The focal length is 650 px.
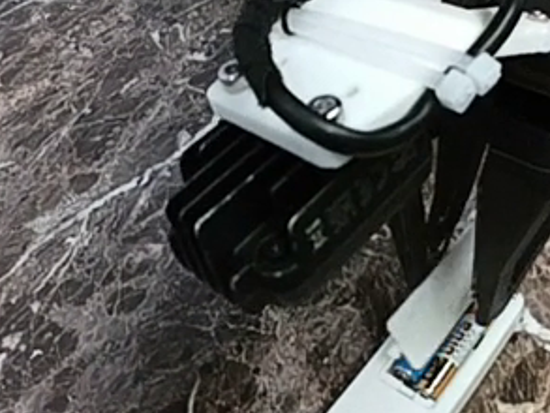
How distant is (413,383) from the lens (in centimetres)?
21.6

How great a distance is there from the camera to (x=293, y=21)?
137 mm

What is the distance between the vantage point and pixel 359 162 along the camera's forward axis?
116mm

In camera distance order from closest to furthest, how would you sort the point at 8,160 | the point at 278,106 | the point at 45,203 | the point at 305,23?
the point at 278,106, the point at 305,23, the point at 45,203, the point at 8,160

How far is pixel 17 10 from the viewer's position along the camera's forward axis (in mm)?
483

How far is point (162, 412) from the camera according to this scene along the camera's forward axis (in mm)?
245

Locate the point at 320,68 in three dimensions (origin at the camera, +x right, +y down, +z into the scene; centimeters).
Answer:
(0.9, -2.7, 12.4)

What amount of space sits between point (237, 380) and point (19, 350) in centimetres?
10.4

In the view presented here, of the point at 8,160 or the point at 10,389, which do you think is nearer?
the point at 10,389

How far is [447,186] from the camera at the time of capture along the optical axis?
218mm

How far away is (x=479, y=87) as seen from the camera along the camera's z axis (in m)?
0.110

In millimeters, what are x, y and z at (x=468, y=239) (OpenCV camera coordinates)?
(68, 12, 220)

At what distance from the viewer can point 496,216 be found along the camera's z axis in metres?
0.167

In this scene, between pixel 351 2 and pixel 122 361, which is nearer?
pixel 351 2

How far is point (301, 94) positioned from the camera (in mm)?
120

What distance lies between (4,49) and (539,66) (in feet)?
1.354

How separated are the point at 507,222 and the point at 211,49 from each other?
0.913ft

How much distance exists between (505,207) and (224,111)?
81 millimetres

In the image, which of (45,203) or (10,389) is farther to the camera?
(45,203)

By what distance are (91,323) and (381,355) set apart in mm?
132

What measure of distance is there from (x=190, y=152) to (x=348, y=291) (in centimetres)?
15.8

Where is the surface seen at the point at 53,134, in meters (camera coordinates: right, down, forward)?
(-0.133, -0.042, 0.370)

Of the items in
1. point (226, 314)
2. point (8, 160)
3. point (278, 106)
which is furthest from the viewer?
point (8, 160)
